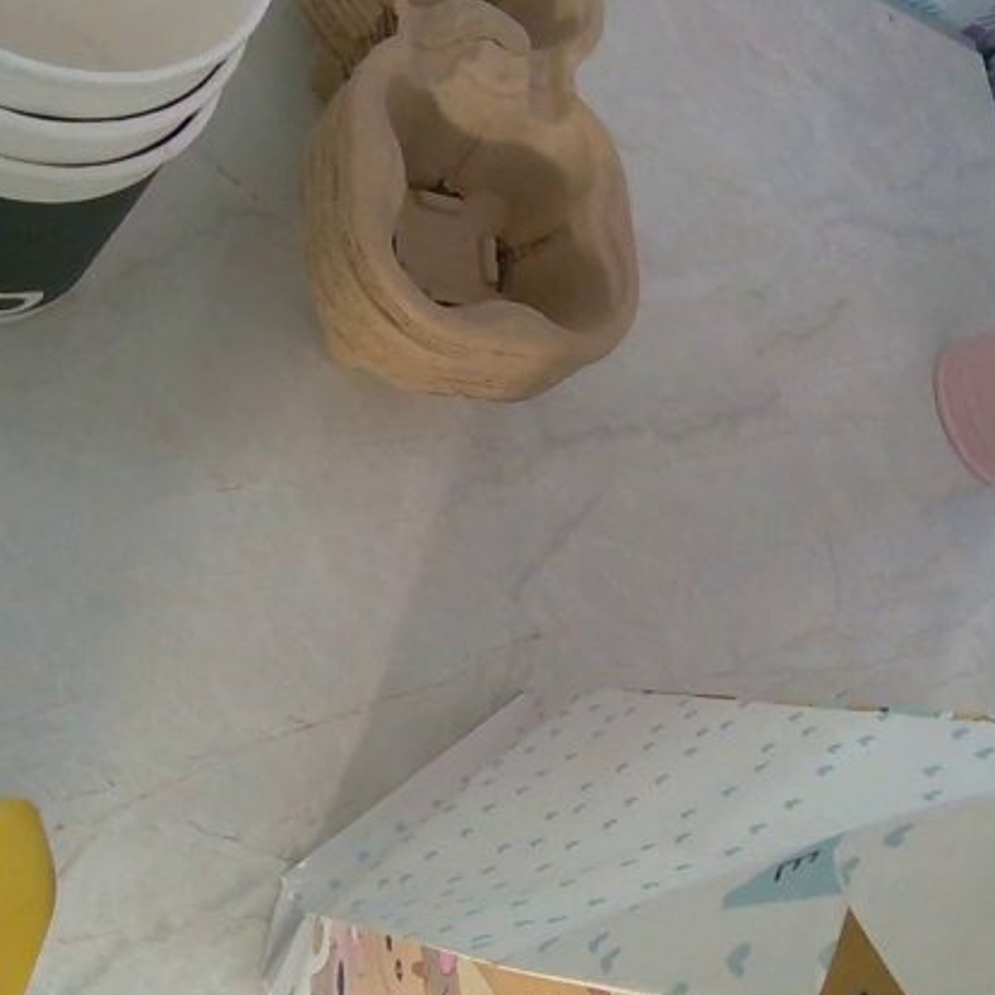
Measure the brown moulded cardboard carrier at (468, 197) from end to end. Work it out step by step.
Actual size ≈ 12.8 cm
Edge pixels: (458, 0), (479, 396)
Size in the image = √((479 - 458)² + (396 - 0)²) = 397 px
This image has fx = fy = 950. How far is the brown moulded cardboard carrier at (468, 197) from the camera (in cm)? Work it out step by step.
Depth = focal length × actual size / size in the image = 950 × 12.8 / 397 = 30.6 cm
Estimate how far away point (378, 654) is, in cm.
32.1
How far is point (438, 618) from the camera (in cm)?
33.7
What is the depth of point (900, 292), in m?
0.565
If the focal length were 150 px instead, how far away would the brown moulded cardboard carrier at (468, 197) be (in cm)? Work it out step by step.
Depth = focal length × actual size / size in the image = 150 × 12.8 / 397 = 4.8 cm
